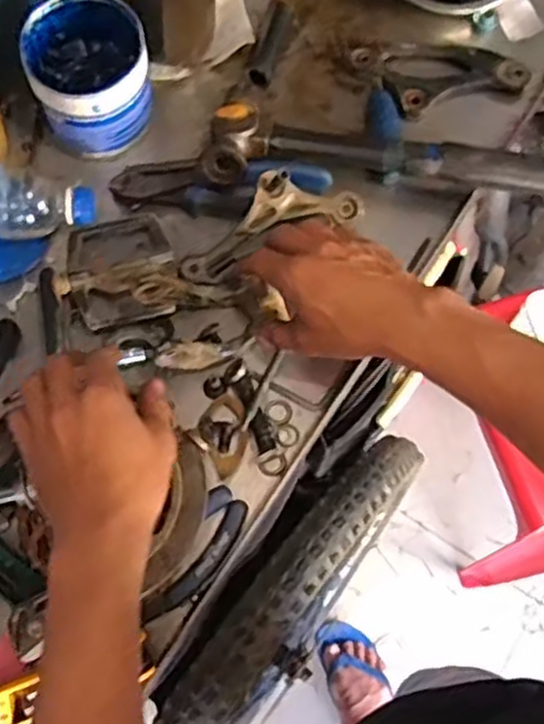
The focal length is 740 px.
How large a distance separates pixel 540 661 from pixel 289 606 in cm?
84.3

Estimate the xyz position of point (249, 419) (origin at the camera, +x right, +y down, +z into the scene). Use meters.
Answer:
(-0.019, 0.048, 0.596)

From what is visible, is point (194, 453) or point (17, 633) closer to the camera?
point (17, 633)

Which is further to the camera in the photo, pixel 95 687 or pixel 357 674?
pixel 357 674

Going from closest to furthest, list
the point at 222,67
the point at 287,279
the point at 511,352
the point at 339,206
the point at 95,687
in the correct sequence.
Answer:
1. the point at 95,687
2. the point at 511,352
3. the point at 287,279
4. the point at 339,206
5. the point at 222,67

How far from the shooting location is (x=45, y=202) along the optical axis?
2.040 ft

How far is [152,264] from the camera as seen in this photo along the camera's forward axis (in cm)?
62.5

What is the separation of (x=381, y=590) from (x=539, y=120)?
0.877m

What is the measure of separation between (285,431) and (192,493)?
0.093 m

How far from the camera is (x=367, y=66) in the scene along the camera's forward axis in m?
0.713

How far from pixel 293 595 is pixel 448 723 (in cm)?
25.8

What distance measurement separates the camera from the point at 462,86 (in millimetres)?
712

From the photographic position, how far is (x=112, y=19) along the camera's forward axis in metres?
0.664

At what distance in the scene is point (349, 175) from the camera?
0.694m

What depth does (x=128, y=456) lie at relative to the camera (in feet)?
1.434

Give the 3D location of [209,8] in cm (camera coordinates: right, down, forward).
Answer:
(-5.7, -31.5, 68.3)

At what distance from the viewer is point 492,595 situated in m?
1.361

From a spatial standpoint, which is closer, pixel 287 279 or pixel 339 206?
pixel 287 279

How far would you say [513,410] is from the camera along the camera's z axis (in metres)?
0.457

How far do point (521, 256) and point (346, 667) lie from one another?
814mm

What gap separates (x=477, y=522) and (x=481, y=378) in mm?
1011

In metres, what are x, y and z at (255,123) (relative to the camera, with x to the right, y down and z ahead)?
(-0.016, -0.205, 0.656)

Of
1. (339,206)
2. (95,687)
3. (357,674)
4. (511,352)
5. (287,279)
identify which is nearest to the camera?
(95,687)
